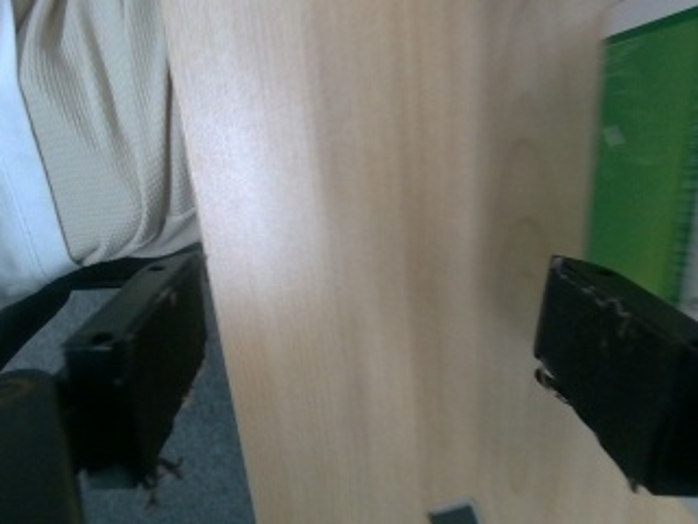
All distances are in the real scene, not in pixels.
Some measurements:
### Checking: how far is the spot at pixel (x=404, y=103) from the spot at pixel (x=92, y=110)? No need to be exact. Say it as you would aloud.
fourteen centimetres

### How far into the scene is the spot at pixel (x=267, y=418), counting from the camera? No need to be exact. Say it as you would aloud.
twenty-one centimetres

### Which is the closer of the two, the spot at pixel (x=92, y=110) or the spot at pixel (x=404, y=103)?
the spot at pixel (x=404, y=103)

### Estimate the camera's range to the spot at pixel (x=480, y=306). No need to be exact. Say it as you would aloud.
twenty centimetres

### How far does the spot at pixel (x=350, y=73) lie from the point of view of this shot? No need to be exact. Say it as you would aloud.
seventeen centimetres

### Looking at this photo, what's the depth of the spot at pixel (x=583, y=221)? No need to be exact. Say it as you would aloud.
nineteen centimetres

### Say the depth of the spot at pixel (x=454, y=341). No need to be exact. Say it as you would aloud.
twenty centimetres

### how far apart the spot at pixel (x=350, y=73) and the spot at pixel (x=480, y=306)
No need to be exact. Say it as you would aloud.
ten centimetres

